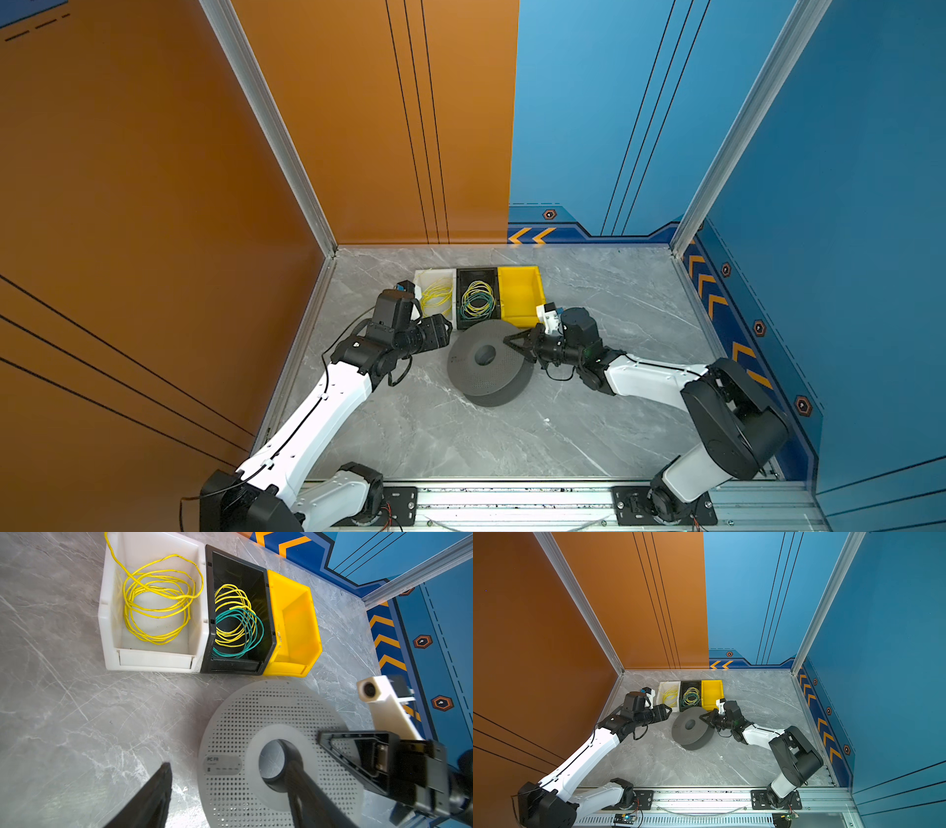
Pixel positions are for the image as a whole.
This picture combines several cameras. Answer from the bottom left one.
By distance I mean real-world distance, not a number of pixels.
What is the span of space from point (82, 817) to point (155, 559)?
335 millimetres

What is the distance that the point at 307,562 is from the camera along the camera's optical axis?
53.8 centimetres

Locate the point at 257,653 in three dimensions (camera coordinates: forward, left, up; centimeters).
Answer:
(31.1, -5.0, 4.3)

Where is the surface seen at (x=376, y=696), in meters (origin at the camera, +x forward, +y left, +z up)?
(0.225, -0.199, -0.025)

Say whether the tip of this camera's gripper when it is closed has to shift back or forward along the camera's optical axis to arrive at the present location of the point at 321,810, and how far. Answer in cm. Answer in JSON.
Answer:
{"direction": "back", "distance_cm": 3.1}

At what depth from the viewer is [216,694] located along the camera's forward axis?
29.7 centimetres

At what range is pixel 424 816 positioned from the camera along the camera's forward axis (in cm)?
16.3

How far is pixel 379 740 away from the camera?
197mm

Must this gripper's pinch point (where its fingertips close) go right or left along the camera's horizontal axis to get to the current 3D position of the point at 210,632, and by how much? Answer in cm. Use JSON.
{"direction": "left", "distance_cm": 2.7}

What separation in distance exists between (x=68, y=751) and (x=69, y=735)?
1.7cm

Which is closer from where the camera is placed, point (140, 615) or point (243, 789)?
point (243, 789)

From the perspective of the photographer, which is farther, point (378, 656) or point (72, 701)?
point (378, 656)

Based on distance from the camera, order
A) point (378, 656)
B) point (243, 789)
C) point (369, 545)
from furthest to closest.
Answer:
point (378, 656) > point (369, 545) > point (243, 789)

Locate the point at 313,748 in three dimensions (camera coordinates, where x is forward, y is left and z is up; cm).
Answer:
(21.2, -10.6, -8.5)

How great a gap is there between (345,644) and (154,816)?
637 mm

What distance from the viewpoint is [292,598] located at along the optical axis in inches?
14.99

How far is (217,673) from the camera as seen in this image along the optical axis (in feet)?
0.914

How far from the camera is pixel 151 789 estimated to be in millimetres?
71

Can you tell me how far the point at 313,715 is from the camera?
0.229m

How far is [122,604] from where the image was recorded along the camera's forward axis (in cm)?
23.7

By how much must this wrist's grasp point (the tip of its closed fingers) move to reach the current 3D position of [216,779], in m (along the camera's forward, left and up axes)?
(0.095, 0.016, -0.058)

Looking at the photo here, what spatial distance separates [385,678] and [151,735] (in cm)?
33.3

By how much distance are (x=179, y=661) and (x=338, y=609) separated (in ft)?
1.919

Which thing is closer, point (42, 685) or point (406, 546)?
point (42, 685)

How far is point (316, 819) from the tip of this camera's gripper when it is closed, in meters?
0.045

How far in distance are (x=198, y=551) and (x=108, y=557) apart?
12.0 cm

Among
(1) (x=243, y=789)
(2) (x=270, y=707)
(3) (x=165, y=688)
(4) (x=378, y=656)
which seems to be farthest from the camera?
(4) (x=378, y=656)
